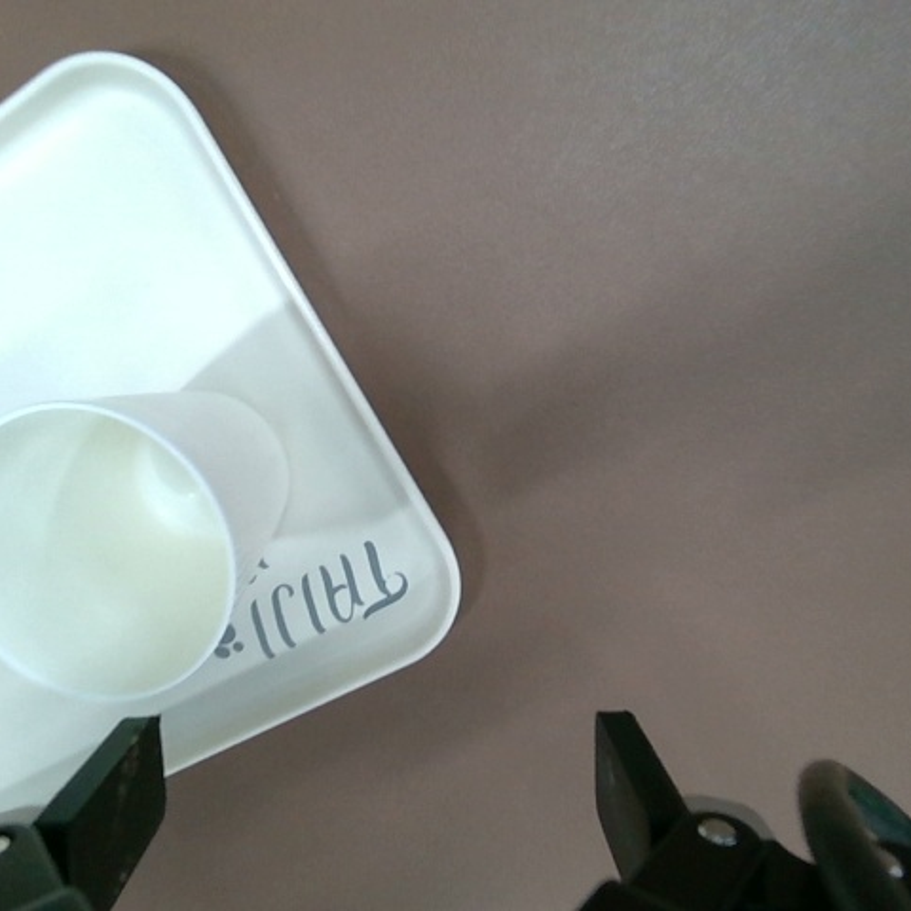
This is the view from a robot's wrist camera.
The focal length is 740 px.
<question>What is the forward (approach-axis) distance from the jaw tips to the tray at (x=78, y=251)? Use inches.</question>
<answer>3.7 inches.</answer>
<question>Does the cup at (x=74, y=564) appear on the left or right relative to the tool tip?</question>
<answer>Left.</answer>
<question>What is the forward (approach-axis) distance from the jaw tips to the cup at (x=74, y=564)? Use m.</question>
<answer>0.062 metres.</answer>
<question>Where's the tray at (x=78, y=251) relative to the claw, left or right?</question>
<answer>Left.</answer>
